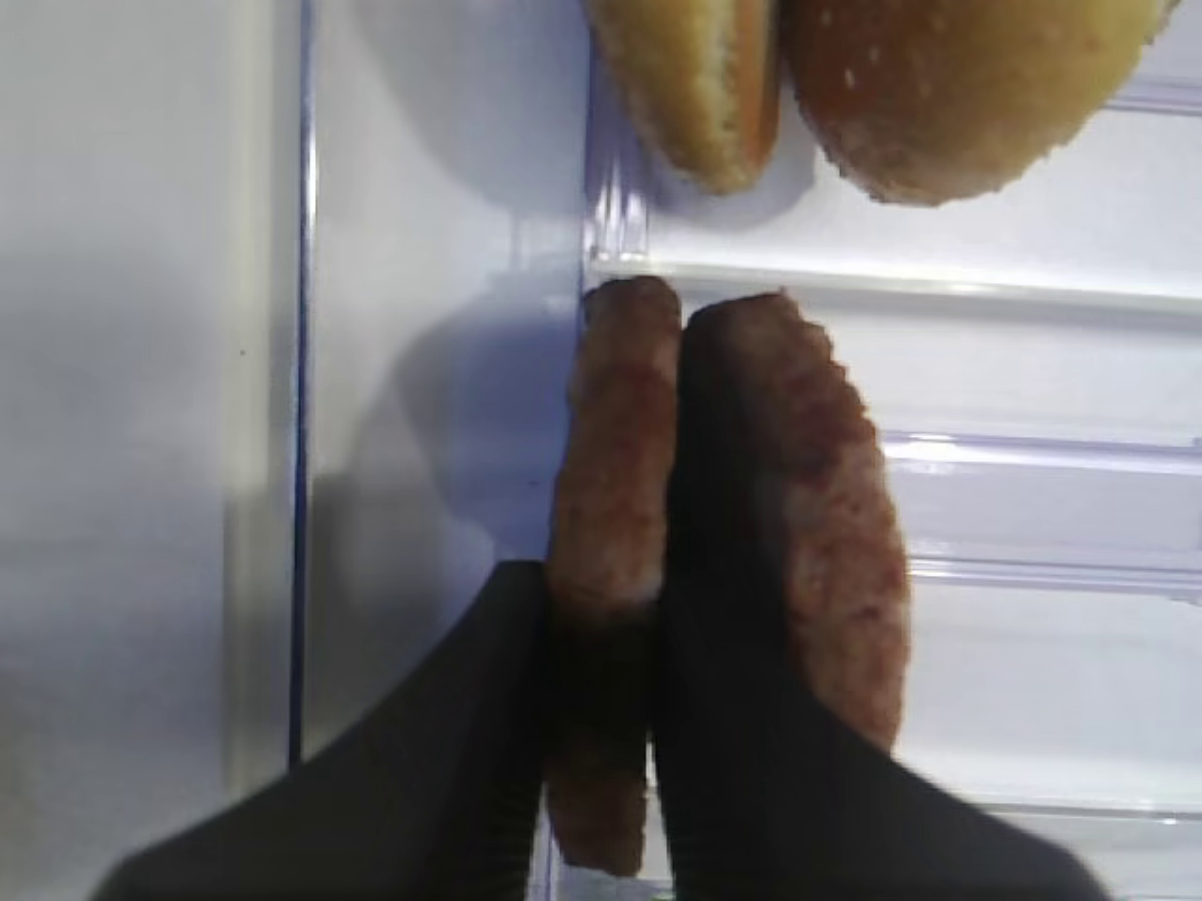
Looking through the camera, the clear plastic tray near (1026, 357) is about 20.6 centimetres away.
